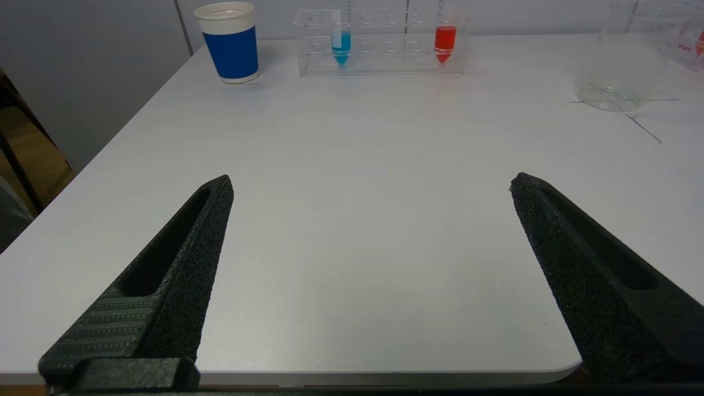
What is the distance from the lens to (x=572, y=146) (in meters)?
0.379

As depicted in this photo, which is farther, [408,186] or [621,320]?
[408,186]

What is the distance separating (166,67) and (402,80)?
522 mm

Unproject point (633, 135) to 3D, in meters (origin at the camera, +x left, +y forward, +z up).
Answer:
(-0.318, 0.392, 0.067)

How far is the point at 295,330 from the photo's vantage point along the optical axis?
0.234 m

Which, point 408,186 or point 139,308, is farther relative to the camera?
point 408,186

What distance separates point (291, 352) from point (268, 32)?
0.610 m

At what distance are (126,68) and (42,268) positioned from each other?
61.1cm

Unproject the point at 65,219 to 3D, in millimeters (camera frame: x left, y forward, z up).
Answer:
(258, 320, -22)

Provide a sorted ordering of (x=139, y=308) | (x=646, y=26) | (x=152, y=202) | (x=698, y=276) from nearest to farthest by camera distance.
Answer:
(x=139, y=308), (x=698, y=276), (x=152, y=202), (x=646, y=26)

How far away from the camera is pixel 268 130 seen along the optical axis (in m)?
0.419

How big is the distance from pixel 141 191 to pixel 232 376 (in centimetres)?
21.5

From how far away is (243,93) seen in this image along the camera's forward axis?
19.57 inches

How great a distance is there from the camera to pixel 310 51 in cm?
55.6

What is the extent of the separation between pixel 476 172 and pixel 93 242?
0.352 metres

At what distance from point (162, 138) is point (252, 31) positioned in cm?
19.1

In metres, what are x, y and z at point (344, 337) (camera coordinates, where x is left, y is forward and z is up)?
(0.002, 0.229, -0.092)

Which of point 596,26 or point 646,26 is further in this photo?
point 596,26

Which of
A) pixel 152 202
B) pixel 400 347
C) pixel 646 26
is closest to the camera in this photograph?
pixel 400 347

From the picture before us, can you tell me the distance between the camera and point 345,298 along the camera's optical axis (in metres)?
0.251

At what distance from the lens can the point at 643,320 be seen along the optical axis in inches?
2.60

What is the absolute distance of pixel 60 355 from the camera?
0.200 ft

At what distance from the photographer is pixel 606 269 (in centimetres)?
7.8
